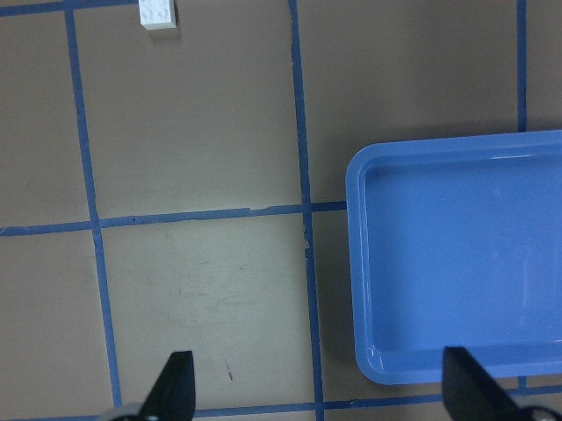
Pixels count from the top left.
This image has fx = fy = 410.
How far into the scene is the spot at <434, 119>, counting from the camera?

Roughly 44.9 centimetres from the viewpoint.

Report the depth value at the spot at <383, 174>.

Maybe 45.2 centimetres.

How far off is the spot at <365, 305> from whoever took this picture?

Maybe 44.9 centimetres.

Tell me how far into the scene the spot at <376, 114> sits, measured from the camera.

45.1 centimetres from the camera.

How far does the spot at <67, 325> lie from the point of view of this shot?

The depth is 49.8 centimetres.

Can you tell how far the spot at <312, 27> is from the camera?

Somewhere near 44.3 centimetres.

Using depth, how far is the spot at <365, 305> from the spot at <383, 174>?

Around 14.5 centimetres, point to point.

Tell me the distance from the viewpoint to the spot at <301, 314>.

It's about 48.8 centimetres away.

